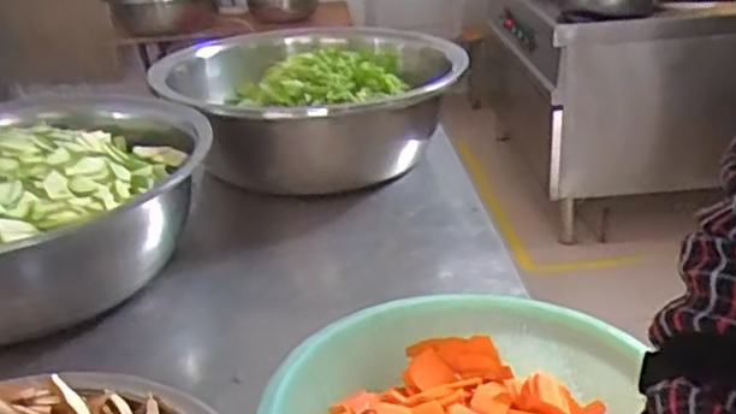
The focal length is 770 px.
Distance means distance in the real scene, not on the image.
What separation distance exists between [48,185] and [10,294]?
0.487ft

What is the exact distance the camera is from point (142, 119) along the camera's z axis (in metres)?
1.267

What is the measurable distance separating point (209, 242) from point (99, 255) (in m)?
0.273

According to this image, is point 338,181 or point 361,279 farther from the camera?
point 338,181

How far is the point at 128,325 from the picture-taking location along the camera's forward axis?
3.226 ft

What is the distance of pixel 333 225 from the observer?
1.204 m

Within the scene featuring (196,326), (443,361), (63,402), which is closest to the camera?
(63,402)

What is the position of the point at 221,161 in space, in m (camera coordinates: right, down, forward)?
(-0.234, -0.072, 1.238)

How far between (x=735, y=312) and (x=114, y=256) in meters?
0.757

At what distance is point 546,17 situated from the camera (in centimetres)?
244.5

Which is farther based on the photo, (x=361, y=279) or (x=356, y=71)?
(x=356, y=71)

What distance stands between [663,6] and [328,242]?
1.812 m

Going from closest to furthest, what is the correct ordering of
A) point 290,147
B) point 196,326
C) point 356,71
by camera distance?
point 196,326, point 290,147, point 356,71

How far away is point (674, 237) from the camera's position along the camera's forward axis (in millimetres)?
2615

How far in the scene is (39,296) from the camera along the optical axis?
0.902 m

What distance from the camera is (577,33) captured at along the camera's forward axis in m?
2.395

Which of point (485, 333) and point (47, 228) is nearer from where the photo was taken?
point (485, 333)

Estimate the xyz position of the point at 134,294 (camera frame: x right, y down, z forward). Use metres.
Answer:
(-0.304, 0.113, 1.005)

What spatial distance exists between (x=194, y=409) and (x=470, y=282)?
1.685 feet

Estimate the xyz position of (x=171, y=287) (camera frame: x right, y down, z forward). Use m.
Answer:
(-0.266, 0.108, 1.047)

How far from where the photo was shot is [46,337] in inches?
37.28

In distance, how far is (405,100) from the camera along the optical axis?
4.029 ft

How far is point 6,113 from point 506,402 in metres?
0.931
